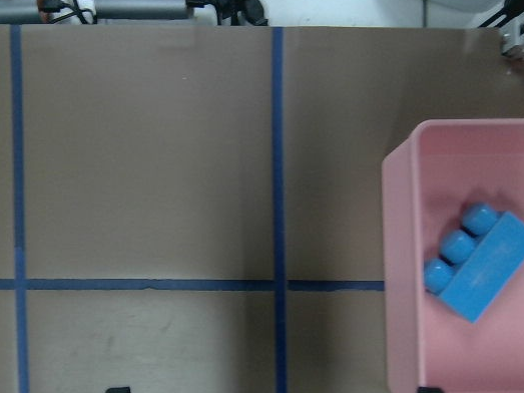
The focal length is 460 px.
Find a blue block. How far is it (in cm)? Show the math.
Pixel: (464, 283)
Edges: (443, 301), (511, 214)
Apparent size = √((511 − 443)² + (301 − 214)²) = 110 px
Real size ≈ 9.6 cm
Depth = focal length × real size / apparent size = 460 × 9.6 / 110 = 40.1 cm
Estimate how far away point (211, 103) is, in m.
0.432
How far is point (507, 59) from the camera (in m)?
0.427
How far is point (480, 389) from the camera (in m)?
0.437
